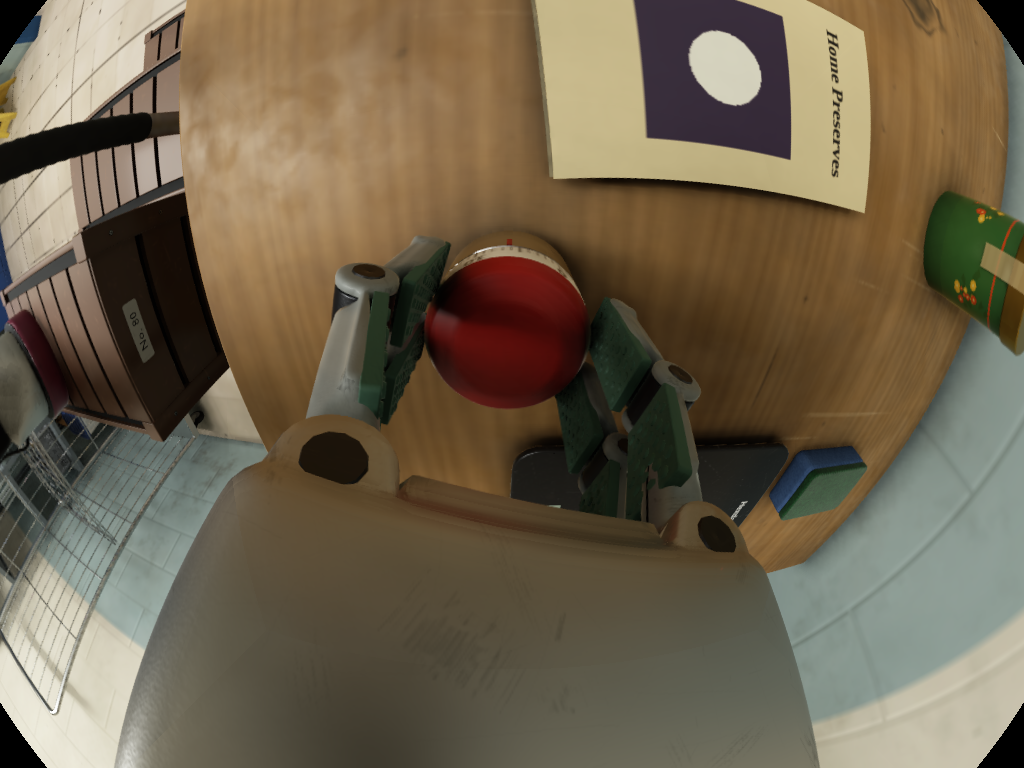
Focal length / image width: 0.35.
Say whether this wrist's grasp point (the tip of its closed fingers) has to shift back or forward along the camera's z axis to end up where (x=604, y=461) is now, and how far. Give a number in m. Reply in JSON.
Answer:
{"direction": "back", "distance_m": 0.019}

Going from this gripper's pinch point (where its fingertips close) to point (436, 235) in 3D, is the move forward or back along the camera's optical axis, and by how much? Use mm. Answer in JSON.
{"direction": "forward", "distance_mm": 31}

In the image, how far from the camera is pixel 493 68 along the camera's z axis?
0.373 ft

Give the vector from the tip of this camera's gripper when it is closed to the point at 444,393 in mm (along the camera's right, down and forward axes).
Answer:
(-38, 19, 84)

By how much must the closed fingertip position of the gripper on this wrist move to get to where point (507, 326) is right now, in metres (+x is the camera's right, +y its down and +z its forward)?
(0.000, -0.005, -0.010)

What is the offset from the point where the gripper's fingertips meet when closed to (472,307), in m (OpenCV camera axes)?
(-0.011, -0.011, -0.013)

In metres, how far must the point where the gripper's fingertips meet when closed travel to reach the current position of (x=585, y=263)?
0.069

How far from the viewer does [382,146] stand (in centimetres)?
13.3

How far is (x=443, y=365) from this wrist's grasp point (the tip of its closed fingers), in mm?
24

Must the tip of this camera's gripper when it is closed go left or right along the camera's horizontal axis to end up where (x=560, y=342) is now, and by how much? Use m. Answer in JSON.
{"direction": "right", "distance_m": 0.018}

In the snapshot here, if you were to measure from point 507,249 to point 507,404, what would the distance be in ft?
0.192

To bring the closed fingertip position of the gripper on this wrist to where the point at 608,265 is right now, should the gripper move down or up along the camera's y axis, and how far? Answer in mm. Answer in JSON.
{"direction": "up", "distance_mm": 44}

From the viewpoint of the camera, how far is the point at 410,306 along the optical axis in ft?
0.291

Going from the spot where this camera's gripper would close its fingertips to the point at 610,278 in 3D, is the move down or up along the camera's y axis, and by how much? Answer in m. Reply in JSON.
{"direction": "up", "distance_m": 0.038}

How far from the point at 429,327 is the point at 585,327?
55 mm

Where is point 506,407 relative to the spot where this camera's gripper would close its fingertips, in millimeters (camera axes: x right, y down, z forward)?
(-1, 23, 14)

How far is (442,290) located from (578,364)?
0.181ft

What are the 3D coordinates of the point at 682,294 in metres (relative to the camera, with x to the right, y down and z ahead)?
(0.090, -0.047, 0.174)

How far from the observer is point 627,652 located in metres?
0.028

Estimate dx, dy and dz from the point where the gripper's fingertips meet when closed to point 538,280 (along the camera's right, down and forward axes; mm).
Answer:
(10, -19, -15)
